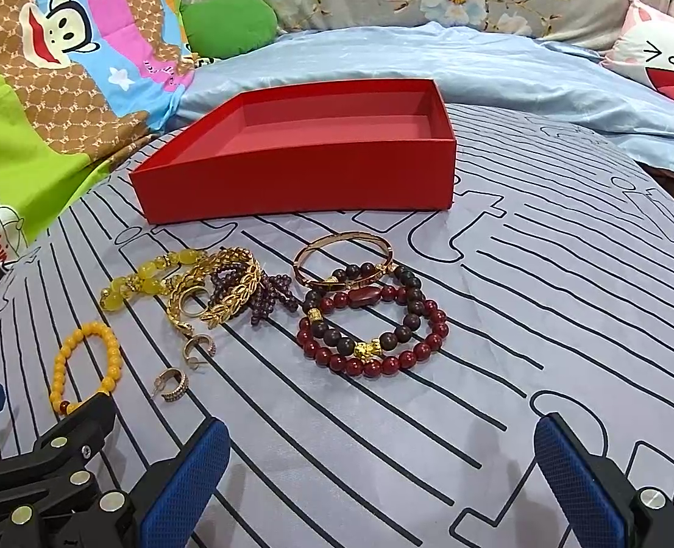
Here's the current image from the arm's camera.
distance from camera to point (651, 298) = 6 inches
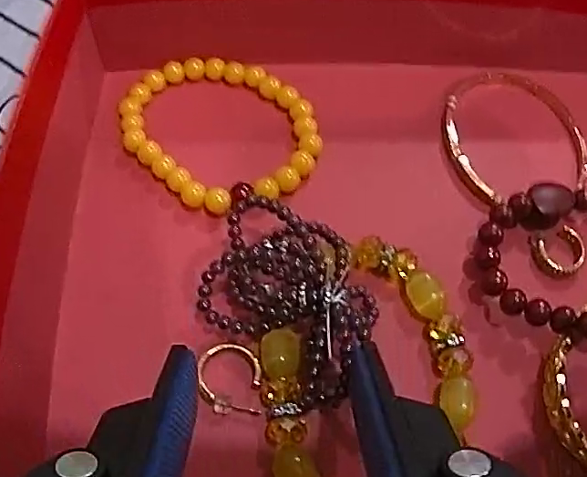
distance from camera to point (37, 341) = 5 inches
